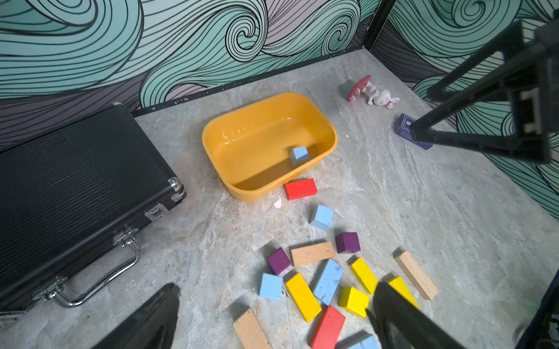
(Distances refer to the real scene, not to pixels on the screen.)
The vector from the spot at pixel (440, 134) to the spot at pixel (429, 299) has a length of 304 mm.
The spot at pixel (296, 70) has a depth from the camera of 573 mm.
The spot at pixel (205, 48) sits 446 mm from the camera.
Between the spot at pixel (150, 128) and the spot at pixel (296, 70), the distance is 413 mm.
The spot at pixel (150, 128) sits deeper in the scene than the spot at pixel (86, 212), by 149 mm.
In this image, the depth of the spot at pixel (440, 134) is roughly 166 mm.
